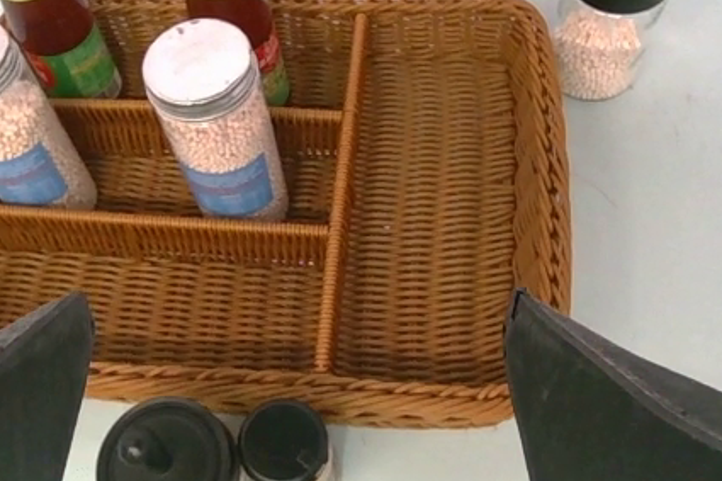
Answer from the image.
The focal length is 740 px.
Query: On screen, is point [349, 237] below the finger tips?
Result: no
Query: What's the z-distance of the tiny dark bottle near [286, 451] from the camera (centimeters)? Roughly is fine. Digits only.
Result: 33
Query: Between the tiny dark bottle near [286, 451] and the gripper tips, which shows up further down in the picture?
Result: the tiny dark bottle near [286, 451]
